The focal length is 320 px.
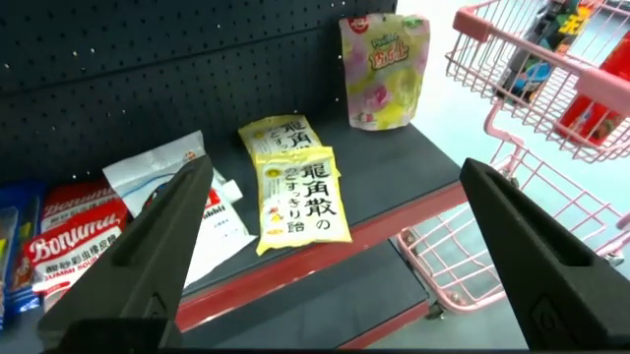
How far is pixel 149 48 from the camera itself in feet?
1.528

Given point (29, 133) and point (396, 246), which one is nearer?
point (29, 133)

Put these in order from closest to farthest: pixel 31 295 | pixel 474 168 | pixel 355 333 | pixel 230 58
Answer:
pixel 474 168, pixel 31 295, pixel 230 58, pixel 355 333

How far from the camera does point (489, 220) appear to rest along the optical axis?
110mm

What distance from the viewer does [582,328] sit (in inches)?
2.76

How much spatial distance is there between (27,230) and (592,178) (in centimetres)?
179.4

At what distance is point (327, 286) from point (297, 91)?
0.486 metres

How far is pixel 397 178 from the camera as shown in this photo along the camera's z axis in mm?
548

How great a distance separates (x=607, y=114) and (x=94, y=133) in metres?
0.735

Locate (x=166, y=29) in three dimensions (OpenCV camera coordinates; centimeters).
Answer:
(-20.9, -22.2, 45.9)

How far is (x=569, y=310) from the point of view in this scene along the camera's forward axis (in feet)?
0.241

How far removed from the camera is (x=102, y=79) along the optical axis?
0.464m

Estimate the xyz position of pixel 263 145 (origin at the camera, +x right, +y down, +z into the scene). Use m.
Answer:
(-0.089, -0.069, 0.574)

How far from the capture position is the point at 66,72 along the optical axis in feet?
1.441

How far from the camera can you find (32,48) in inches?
16.06

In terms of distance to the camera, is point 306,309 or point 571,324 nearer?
point 571,324

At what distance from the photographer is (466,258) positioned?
39.09 inches

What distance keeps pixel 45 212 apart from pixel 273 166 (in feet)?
1.138

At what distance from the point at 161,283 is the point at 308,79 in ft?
1.901

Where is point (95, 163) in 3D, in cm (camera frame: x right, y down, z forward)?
(-36.6, -3.4, 54.1)

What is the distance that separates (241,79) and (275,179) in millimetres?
194

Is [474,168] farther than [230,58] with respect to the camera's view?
No

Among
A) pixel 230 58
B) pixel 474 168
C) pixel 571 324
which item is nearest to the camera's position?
pixel 571 324
